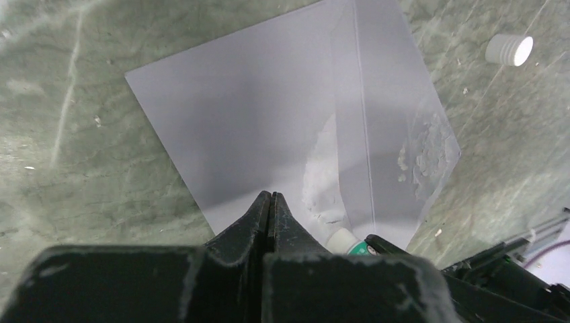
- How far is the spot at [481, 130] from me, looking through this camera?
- 26.1 cm
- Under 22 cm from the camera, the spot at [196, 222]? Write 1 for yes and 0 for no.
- 1
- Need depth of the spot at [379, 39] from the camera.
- 16.0 cm
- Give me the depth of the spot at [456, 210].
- 30.9 cm
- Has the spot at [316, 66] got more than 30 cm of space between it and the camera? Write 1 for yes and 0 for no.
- 0
